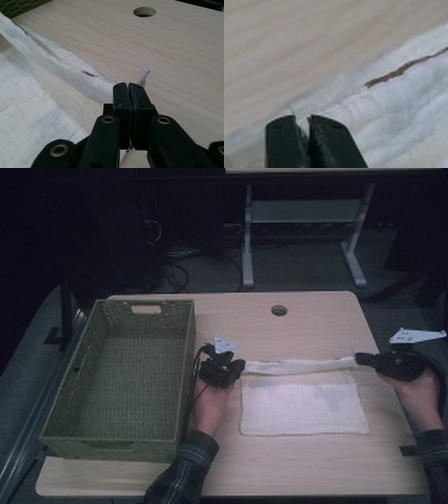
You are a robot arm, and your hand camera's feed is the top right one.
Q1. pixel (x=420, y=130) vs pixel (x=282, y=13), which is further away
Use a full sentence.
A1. For pixel (x=420, y=130) versus pixel (x=282, y=13), the deeper object is pixel (x=282, y=13).

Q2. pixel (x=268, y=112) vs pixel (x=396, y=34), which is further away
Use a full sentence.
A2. For pixel (x=268, y=112) versus pixel (x=396, y=34), the deeper object is pixel (x=396, y=34).

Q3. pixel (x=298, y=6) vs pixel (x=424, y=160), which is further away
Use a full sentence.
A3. For pixel (x=298, y=6) versus pixel (x=424, y=160), the deeper object is pixel (x=298, y=6).

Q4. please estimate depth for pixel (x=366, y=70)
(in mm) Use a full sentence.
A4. Pixel (x=366, y=70) sits 233 millimeters from the camera.

